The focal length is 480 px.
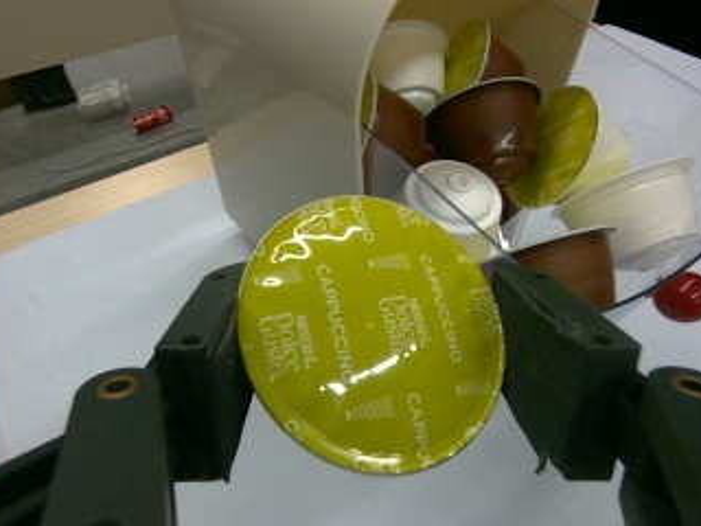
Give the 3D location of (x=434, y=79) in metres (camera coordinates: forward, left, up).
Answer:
(0.219, -0.038, 0.084)

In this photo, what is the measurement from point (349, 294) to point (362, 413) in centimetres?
2.1

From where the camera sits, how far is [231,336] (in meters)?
0.08

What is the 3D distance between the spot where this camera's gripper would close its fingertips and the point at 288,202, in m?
0.13

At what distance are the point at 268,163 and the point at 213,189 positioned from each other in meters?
0.17

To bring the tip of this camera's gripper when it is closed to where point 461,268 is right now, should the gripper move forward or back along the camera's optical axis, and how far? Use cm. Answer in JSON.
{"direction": "back", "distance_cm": 2.0}

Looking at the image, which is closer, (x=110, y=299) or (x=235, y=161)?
(x=235, y=161)

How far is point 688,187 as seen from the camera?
182 millimetres

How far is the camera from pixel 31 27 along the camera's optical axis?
1234mm

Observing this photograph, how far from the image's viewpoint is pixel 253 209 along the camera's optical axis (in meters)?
0.29

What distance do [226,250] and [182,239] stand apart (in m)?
0.04

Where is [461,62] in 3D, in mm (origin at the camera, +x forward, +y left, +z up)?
(224, -52, 94)

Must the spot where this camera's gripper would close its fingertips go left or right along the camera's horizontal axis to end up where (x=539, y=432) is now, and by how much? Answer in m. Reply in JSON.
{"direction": "right", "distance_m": 0.026}

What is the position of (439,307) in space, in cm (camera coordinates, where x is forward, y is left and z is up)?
(8.9, -1.6, -0.8)

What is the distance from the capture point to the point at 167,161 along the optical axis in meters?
0.44

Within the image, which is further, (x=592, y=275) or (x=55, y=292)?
(x=55, y=292)

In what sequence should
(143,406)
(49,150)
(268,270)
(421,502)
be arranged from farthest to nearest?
(49,150) > (421,502) > (268,270) > (143,406)

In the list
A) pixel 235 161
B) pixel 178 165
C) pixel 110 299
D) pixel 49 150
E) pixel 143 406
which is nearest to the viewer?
pixel 143 406

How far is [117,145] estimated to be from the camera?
1.63 metres

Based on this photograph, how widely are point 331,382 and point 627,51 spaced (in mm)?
197

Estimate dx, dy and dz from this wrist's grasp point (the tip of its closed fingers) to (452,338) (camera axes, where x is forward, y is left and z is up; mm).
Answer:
(-26, -13, -6)

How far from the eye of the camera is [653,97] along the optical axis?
0.648 feet

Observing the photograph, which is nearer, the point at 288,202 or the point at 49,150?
the point at 288,202

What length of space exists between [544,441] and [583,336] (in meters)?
0.02

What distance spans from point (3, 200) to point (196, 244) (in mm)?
1472

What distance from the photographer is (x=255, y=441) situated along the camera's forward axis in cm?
24.9

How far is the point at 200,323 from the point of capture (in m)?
0.08
